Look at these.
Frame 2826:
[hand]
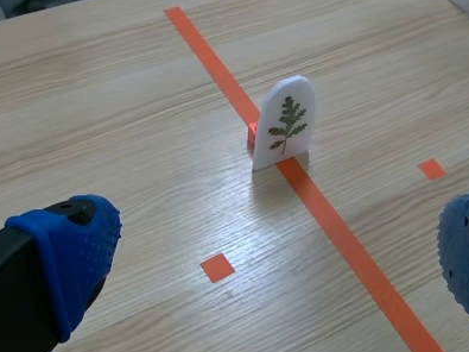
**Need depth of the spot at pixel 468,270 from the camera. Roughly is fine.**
Roughly 0.10 m from the viewpoint.

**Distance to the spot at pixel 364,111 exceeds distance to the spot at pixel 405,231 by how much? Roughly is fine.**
Something like 0.08 m.

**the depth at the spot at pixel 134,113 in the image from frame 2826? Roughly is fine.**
I'd say 0.46 m.

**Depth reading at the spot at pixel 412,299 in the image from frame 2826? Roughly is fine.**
Somewhere near 0.34 m.

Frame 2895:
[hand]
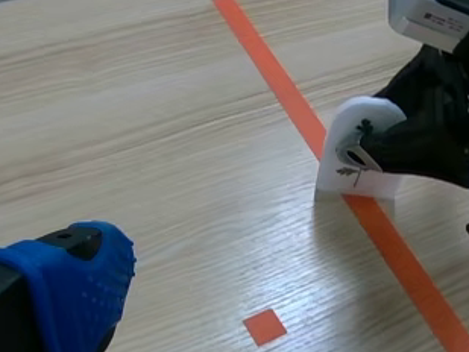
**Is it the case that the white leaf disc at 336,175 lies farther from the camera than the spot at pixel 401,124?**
yes

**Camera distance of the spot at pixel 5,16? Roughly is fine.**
0.56 m, roughly.

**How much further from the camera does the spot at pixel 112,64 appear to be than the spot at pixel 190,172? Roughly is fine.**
Around 0.08 m deeper.

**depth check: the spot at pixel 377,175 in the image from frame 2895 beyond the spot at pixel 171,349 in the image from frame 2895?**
yes

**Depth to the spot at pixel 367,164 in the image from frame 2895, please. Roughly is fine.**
0.37 m from the camera.

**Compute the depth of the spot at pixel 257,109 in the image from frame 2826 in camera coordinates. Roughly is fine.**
0.46 m, roughly.

